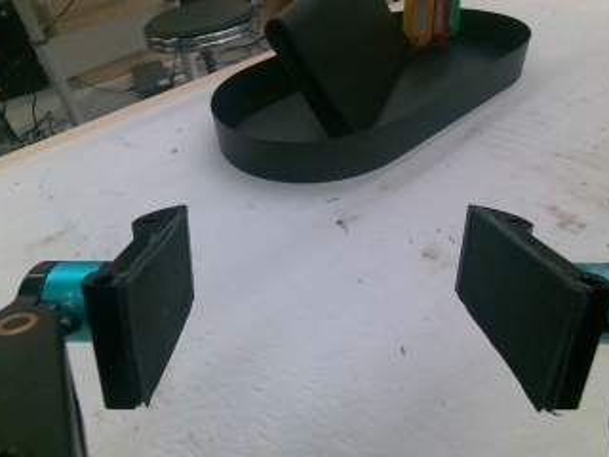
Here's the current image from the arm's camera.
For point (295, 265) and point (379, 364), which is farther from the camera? point (295, 265)
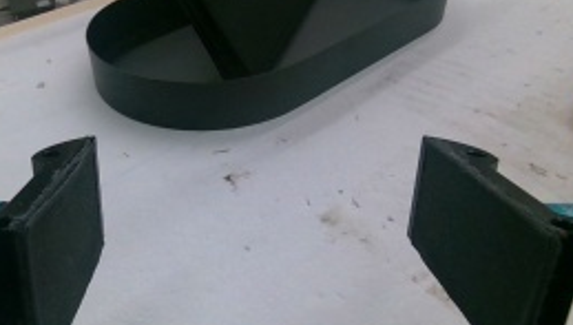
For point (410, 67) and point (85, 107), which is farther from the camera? point (410, 67)
